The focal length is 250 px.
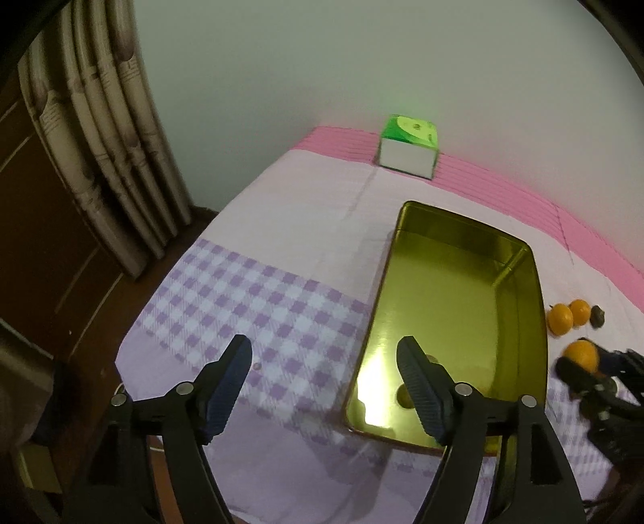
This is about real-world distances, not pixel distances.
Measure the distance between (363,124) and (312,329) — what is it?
44.2 centimetres

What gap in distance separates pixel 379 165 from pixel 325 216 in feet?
0.526

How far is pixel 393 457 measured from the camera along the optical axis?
0.155 m

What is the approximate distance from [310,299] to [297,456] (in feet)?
0.478

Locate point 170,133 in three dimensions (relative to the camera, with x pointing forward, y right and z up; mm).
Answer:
(671, -556, 510)

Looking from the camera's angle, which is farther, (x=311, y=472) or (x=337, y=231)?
(x=337, y=231)

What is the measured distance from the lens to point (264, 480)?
14.5 cm

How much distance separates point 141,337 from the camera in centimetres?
21.2

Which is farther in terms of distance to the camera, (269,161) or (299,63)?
(269,161)

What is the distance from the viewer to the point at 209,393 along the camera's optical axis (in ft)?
0.223

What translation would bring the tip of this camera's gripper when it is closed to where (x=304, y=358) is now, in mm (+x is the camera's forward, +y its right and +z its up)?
(76, -16, -39)

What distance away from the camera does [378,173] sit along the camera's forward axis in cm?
36.7

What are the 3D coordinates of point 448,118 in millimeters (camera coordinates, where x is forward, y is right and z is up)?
(361, 240, 295)

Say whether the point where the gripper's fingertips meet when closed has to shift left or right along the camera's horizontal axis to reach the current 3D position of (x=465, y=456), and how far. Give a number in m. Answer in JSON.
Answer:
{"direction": "right", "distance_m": 0.037}

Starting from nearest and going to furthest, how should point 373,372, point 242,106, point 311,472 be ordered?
point 311,472 → point 373,372 → point 242,106

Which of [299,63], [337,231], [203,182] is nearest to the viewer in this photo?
[337,231]

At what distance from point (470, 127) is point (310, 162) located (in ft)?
1.049

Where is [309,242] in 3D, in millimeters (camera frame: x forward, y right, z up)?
(283, -16, 36)

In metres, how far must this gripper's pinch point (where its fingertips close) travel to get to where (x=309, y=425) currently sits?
0.099

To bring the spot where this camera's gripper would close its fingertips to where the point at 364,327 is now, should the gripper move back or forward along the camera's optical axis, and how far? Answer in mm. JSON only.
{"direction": "forward", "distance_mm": 91}

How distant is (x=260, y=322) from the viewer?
227 mm

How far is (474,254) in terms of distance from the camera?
0.882 ft

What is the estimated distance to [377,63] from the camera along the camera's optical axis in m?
0.331

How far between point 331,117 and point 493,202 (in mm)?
374

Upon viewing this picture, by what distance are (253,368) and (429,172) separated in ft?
1.228

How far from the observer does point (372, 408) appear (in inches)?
7.10

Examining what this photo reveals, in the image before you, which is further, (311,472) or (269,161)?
(269,161)
